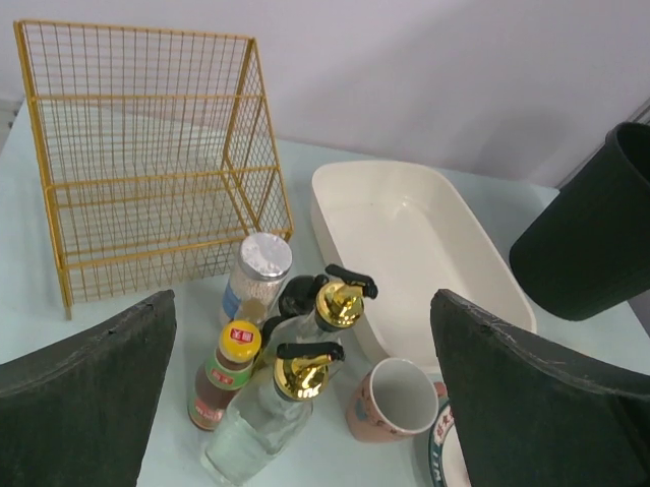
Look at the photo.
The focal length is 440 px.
I'd like to know how much farther the spot at 508,299 is than the yellow cap at 240,340 from where the camera is. Reply in plain English. -> Compared with the yellow cap at 240,340, the spot at 508,299 is farther from the lens by 32.7 cm.
How far away from the viewer does the silver-lidded jar at 262,269 sit? Reply in plain English. -> Relative to the camera, the silver-lidded jar at 262,269 sits at a depth of 44.7 cm.
I'm trying to tell which is farther from the camera, the spot at 631,385 or the spot at 163,89. Reply in plain English. -> Depth comparison of the spot at 631,385 and the spot at 163,89: the farther is the spot at 163,89.
The spot at 463,222: less than 47 cm from camera? Answer yes or no. -> No.
Compute the depth of the spot at 34,238 in camera coordinates. Reply in plain English. -> The spot at 34,238 has a depth from the camera of 53.6 cm.
Distance of the spot at 608,160 from the lens? Reply in plain English. -> From where the picture was taken, the spot at 608,160 is about 63.5 cm away.
What's the distance from my viewpoint to the spot at 282,208? Reply in plain English. -> In this image, the depth of the spot at 282,208 is roughly 70.9 cm.
Let me check the distance from the silver-lidded jar at 262,269 to the yellow cap at 240,340. Reply in plain English. -> From the silver-lidded jar at 262,269 to the yellow cap at 240,340 it is 11.0 cm.
